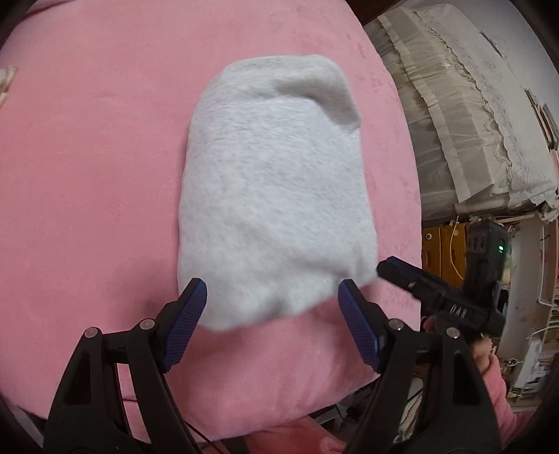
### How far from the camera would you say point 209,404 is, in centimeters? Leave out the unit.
22.4

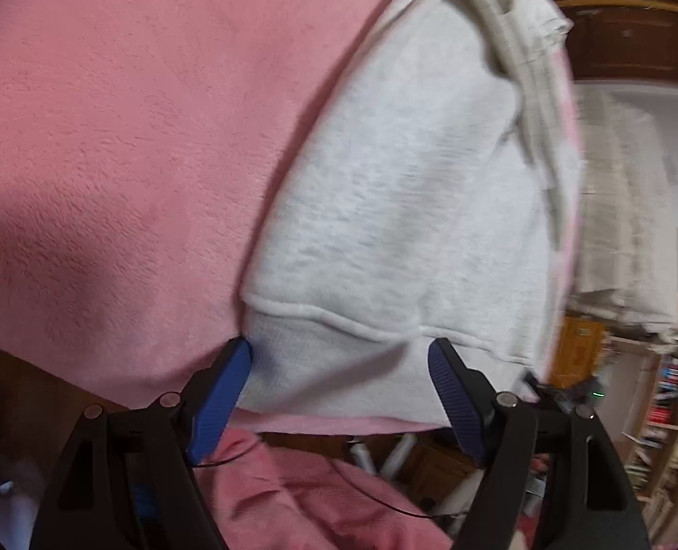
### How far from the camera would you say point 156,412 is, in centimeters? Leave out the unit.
6.6

